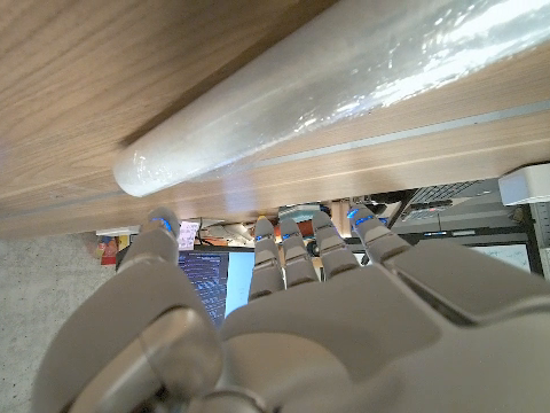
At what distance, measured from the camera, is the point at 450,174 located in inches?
17.22

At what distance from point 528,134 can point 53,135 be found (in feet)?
1.530

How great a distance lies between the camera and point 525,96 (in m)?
0.230

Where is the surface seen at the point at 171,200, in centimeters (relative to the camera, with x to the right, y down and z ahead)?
(-18.6, -1.0, 43.3)

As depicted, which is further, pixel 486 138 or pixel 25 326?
pixel 25 326

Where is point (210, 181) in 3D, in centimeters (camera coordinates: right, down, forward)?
(-9.4, -3.2, 35.6)

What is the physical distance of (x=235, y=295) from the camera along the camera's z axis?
97.7cm

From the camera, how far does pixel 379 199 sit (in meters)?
0.697

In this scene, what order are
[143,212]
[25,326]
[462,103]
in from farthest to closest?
1. [25,326]
2. [143,212]
3. [462,103]

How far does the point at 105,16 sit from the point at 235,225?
1.002 metres

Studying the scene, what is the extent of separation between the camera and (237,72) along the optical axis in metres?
0.143

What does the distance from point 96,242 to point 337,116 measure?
4.127ft

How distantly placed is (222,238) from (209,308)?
1.324ft

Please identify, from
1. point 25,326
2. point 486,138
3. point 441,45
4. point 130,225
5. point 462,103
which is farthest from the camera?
point 25,326

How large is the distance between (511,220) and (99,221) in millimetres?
2353

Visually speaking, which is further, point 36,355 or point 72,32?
point 36,355

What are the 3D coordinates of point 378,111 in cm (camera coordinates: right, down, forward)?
(8.2, -7.0, 22.3)

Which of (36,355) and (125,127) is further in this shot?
(36,355)

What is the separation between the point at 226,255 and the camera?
911 millimetres

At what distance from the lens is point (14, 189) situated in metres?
0.312

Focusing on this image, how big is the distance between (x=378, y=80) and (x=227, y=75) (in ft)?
0.289

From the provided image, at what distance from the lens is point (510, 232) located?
1762 mm

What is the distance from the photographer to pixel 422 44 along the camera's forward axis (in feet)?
0.354
